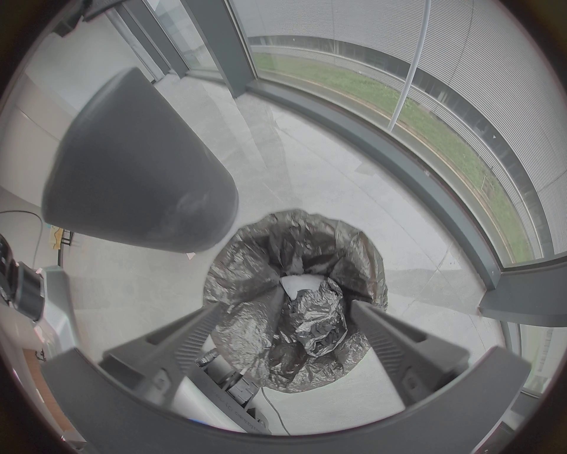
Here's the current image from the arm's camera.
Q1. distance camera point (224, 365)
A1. about 36.0 centimeters

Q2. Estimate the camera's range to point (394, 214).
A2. about 37.4 centimeters

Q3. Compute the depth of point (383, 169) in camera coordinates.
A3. about 40.9 centimeters

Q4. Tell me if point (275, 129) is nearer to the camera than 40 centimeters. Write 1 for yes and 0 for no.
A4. 0

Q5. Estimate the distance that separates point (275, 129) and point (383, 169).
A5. about 41.4 centimeters

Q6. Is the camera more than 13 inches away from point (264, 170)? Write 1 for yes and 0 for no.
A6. 1

